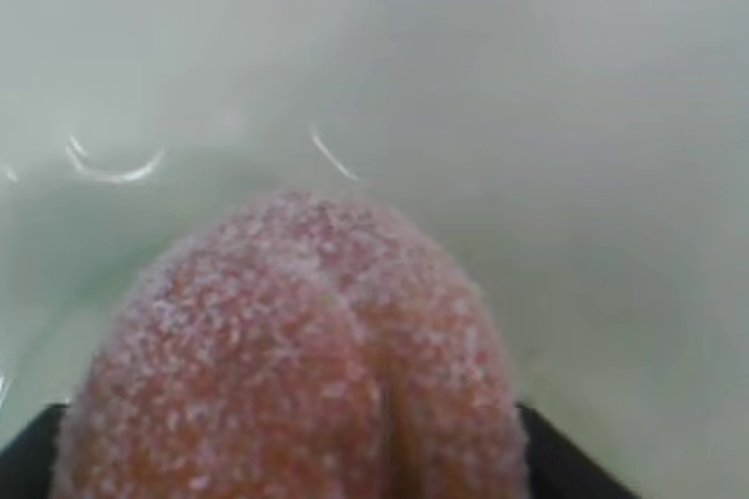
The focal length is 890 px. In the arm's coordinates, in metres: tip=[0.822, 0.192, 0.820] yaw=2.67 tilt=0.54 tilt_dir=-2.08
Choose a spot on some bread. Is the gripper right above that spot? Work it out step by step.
Bread: pixel (288, 463)
Where the gripper would land: (288, 468)
Error right in the image ≈ -0.002 m
Error up in the image ≈ 0.004 m
Image right, in the arm's axes = (cos(yaw), sin(yaw)) = (cos(2.67), sin(2.67)) = (-0.891, 0.454)
Image up, in the arm's axes = (-sin(yaw), cos(yaw)) = (-0.454, -0.891)
Move = error right × image right + error up × image up = -0.002 × (-0.891, 0.454) + 0.004 × (-0.454, -0.891) = (0.000, -0.004) m
New position = tip + move = (0.822, 0.192) + (0.000, -0.004) = (0.822, 0.188) m
Length of the move = √(0.000² + (-0.004)²) = 0.004 m
Lined up (within 0.02 m)? 0.004 < 0.02, so yes
